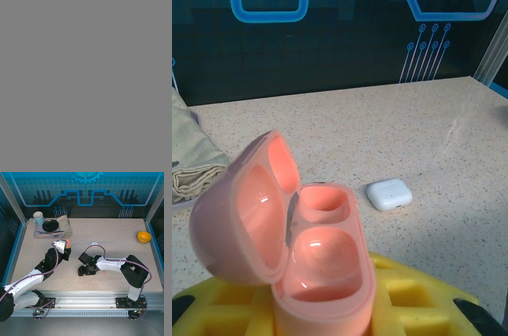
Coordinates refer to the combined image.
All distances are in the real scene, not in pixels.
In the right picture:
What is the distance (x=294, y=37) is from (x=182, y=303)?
523 mm

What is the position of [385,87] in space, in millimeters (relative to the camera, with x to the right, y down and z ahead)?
(108, -192, 657)

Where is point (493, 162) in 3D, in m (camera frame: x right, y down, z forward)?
(0.268, -0.009, 0.498)

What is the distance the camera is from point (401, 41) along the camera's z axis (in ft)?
2.019

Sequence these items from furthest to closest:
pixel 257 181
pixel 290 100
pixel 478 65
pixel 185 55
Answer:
pixel 478 65, pixel 290 100, pixel 185 55, pixel 257 181

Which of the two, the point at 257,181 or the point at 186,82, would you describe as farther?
the point at 186,82

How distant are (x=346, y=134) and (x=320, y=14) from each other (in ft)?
0.744

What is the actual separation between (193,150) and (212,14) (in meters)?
0.227

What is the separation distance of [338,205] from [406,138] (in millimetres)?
448

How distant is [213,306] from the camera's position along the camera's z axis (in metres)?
0.061

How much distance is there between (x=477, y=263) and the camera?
342mm

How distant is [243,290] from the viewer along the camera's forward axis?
0.070 metres

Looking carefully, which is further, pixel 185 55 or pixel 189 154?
pixel 185 55

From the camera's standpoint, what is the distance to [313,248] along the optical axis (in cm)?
6.8

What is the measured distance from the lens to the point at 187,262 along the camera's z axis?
0.282 metres

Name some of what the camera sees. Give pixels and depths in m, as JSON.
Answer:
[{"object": "pink case", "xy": [305, 259], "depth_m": 0.066}]

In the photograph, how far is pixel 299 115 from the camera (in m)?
0.520

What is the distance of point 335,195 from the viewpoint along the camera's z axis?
0.088 m
